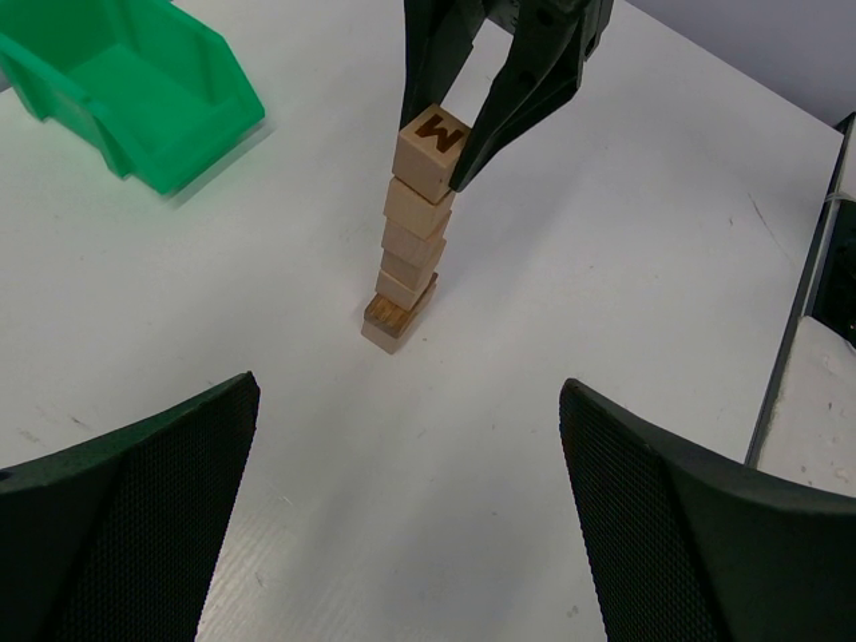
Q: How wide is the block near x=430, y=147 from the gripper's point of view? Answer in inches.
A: 1.1 in
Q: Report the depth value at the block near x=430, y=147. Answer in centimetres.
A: 25.0 cm
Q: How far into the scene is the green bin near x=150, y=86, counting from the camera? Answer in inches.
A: 18.5 in
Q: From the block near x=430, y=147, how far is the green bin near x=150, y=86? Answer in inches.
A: 14.2 in
